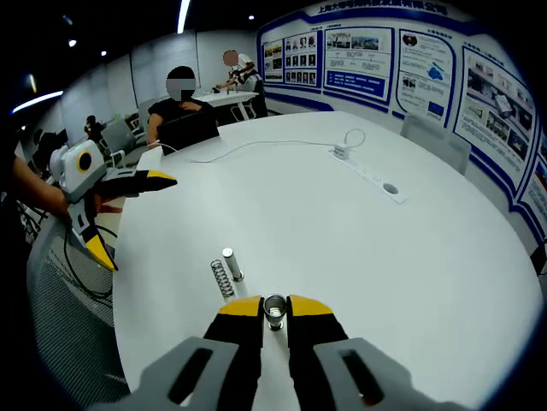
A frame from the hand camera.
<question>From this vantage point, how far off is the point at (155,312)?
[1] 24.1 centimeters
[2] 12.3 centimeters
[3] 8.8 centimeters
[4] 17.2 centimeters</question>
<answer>[4]</answer>
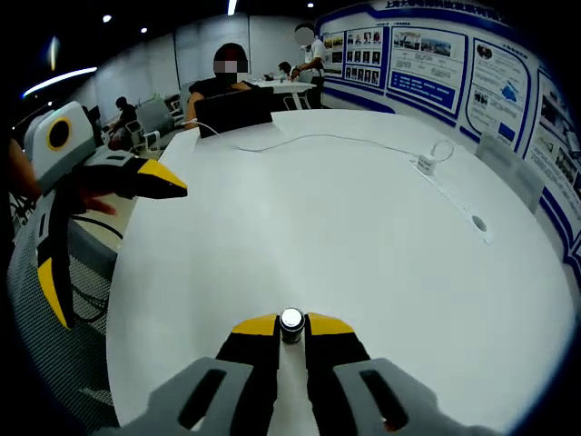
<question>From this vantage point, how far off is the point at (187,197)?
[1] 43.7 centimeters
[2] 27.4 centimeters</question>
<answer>[2]</answer>
